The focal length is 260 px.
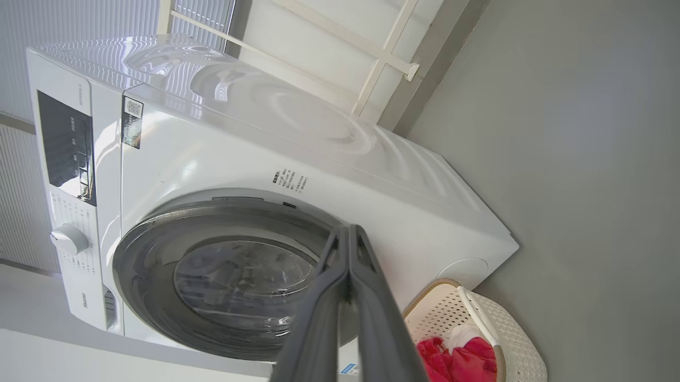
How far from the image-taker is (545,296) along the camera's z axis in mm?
470

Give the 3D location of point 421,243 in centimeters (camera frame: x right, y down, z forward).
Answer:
(14.4, 5.4, 46.2)

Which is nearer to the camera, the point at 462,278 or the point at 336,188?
the point at 336,188

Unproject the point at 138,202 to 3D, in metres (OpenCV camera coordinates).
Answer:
(-0.308, -0.015, 0.393)

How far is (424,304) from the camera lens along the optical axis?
528 mm

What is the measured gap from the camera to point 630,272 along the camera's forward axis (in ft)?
1.195

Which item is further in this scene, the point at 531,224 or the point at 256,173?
the point at 531,224

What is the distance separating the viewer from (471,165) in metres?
0.783

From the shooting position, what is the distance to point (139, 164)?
364mm

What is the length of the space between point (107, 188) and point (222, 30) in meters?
0.896

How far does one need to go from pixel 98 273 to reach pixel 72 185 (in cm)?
17.8

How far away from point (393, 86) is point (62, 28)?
1.326 m

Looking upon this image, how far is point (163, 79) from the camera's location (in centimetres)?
40.5

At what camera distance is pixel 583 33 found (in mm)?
558

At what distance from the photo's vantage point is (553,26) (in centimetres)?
65.1

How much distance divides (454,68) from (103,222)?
4.133 feet

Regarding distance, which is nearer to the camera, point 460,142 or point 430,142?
point 460,142

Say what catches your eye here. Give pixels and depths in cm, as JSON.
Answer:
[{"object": "basket", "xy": [523, 344], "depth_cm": 42.3}, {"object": "door", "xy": [148, 254], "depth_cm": 41.2}]
